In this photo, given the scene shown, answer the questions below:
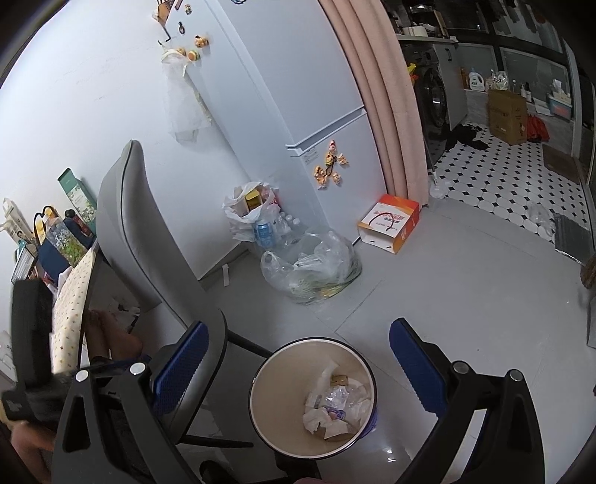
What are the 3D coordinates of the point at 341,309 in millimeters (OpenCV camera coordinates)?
(176, 221, 897)

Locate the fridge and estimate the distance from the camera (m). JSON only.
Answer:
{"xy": [298, 93], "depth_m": 0.622}

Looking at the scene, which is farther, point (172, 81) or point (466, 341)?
point (172, 81)

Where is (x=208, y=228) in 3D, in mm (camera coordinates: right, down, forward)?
(-497, -152, 1202)

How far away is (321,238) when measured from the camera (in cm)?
81.0

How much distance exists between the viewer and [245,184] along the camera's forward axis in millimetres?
1217

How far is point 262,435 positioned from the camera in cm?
31.3

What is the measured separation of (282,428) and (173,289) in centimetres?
37.2

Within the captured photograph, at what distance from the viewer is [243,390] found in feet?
2.669

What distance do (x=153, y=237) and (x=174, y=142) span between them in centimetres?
81.2

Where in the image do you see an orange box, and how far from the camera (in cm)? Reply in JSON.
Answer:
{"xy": [389, 222], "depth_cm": 96.3}

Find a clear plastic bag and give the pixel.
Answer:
[313,264]

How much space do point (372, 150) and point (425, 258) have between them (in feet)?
1.777

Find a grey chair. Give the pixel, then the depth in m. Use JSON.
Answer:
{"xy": [142, 242], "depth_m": 0.330}

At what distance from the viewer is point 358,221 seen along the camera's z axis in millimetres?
1042

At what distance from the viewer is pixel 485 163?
3.595 feet

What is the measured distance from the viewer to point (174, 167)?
3.128 ft

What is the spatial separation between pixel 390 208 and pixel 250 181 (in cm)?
75.3

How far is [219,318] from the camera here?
566mm

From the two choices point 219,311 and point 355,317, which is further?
point 355,317

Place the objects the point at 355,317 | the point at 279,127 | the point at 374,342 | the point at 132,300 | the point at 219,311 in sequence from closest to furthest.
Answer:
the point at 219,311, the point at 279,127, the point at 374,342, the point at 355,317, the point at 132,300
